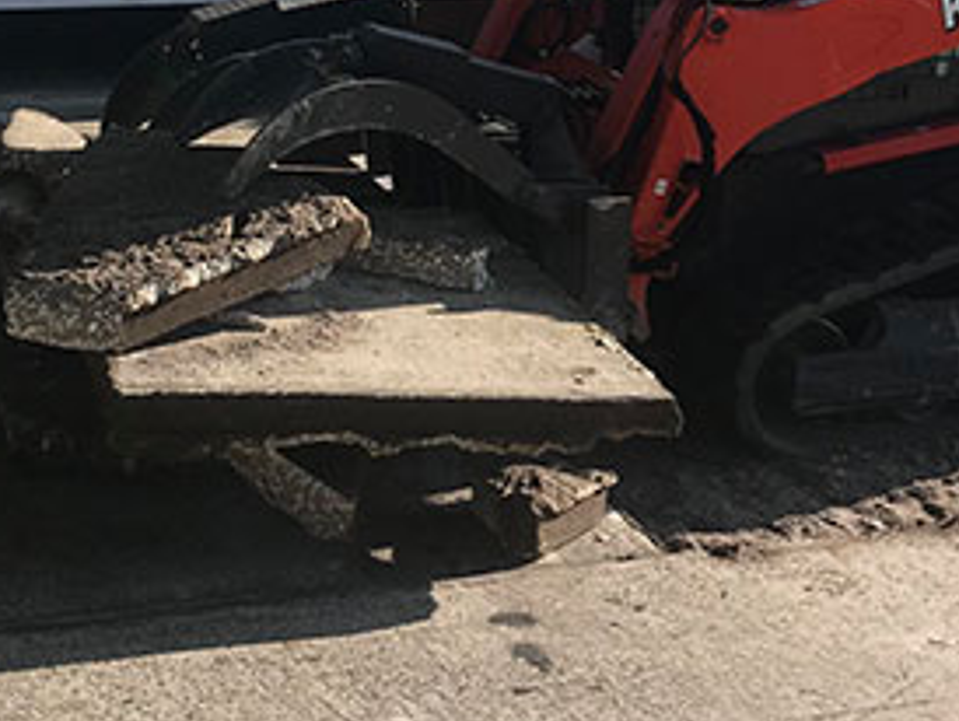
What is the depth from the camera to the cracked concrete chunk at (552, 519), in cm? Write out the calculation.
Edge pixels: (471, 500), (612, 500)
Real size across the line of sight ~ 37.9 cm
Size in the image = 612 - 471 = 141 px
Focal length ~ 1900 px
Distance from the camera = focal length * real size / size in the image = 1900 * 37.9 / 141 = 510.7 cm
